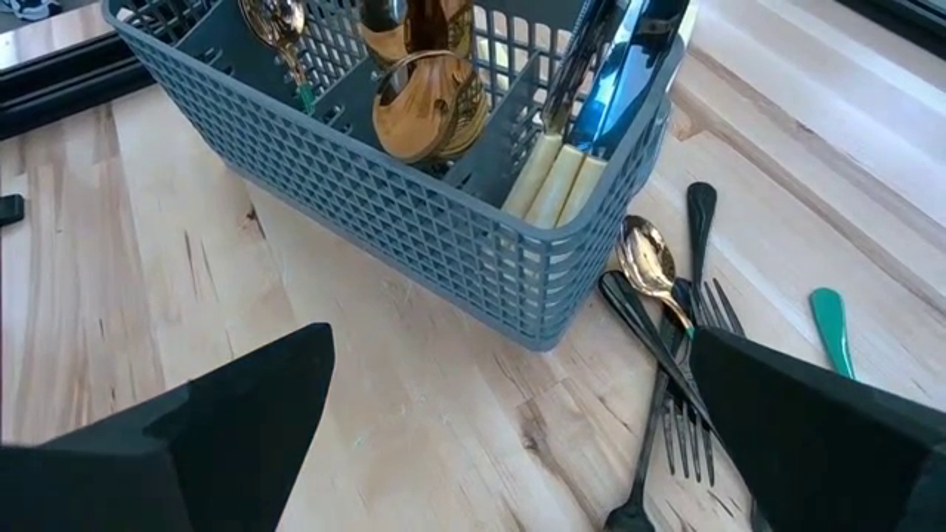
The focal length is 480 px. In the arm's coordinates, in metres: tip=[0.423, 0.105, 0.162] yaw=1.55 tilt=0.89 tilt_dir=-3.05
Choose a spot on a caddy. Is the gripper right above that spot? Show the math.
Caddy: at (442, 222)
Spot straight below the gripper: (535, 459)
Gap right in the image ~ -0.033 m
Gap up in the image ~ 0.083 m
Image right, in the arm's axes = (cos(yaw), sin(yaw)) = (cos(1.55), sin(1.55)) = (0.021, 1.000)
Image up, in the arm's axes = (-sin(yaw), cos(yaw)) = (-1.000, 0.021)
Move = gap right * image right + gap up * image up = -0.033 * (0.021, 1.000) + 0.083 * (-1.000, 0.021) = (-0.084, -0.031) m
Target = tip + move = (0.423, 0.105) + (-0.084, -0.031) = (0.339, 0.074) m
Length of the move = sqrt((-0.084)**2 + (-0.031)**2) = 0.090 m
Lined up (within 0.02 m)? 0.090 >= 0.02, so no
